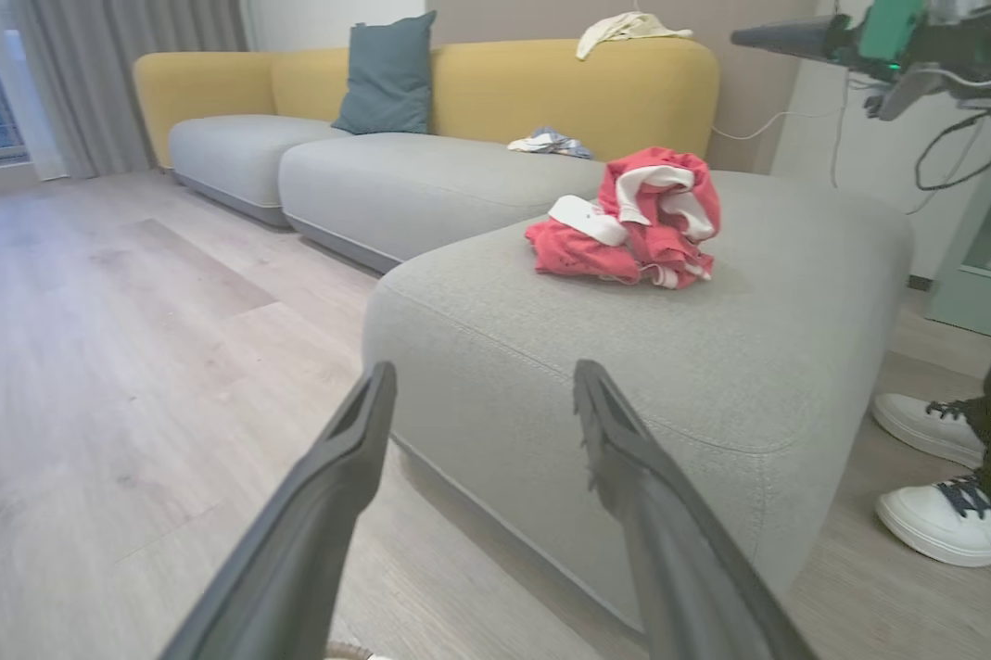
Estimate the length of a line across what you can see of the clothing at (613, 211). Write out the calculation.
Actual size ≈ 18.8 cm
Endpoints: (553, 204), (720, 224)
Apparent size = √((720 - 553)² + (224 - 204)²) = 168 px
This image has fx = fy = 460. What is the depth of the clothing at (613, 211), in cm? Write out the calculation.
Depth = focal length × actual size / apparent size = 460 × 18.8 / 168 = 51.5 cm
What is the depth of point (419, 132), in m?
1.70
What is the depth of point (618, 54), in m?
1.28
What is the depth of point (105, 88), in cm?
266.7
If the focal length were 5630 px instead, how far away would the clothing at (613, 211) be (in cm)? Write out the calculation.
Depth = focal length × actual size / apparent size = 5630 × 18.8 / 168 = 630.0 cm
